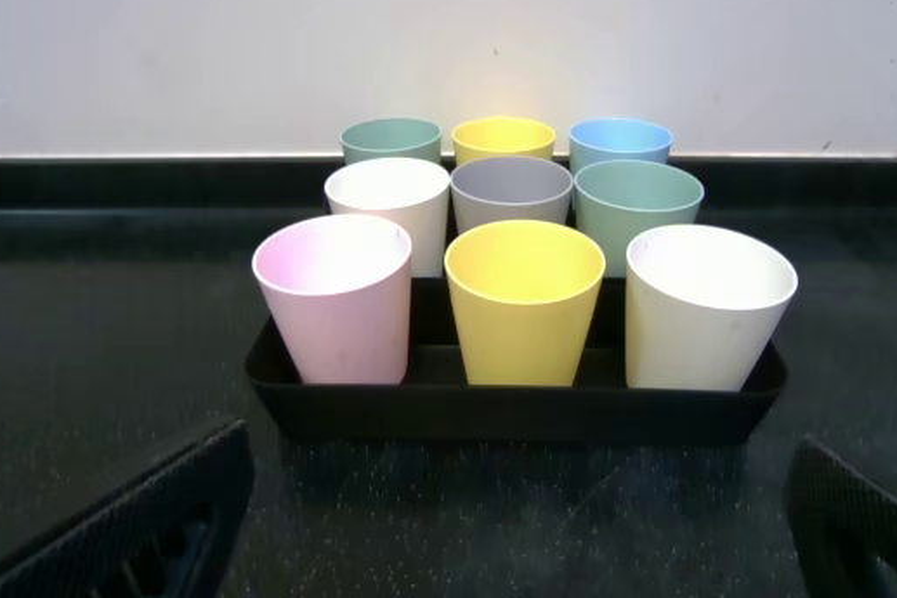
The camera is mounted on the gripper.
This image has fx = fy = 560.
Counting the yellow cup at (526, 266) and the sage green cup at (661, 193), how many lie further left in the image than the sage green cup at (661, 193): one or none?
one
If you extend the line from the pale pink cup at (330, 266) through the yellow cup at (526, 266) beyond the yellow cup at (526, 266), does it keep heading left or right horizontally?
right
